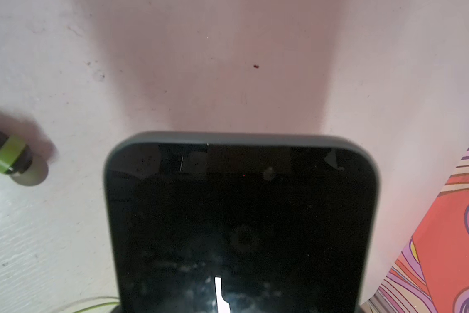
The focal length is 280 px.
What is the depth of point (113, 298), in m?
0.187
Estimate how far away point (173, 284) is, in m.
0.083
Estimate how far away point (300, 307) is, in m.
0.082
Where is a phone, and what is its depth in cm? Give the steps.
Location: (241, 217)
Edges: (116, 275), (362, 275)
Size in pixels = 362 - 116 = 246 px
Actual size ~ 7.1 cm
Depth = focal length * actual size / size in pixels = 280 * 7.1 / 246 = 8.1 cm
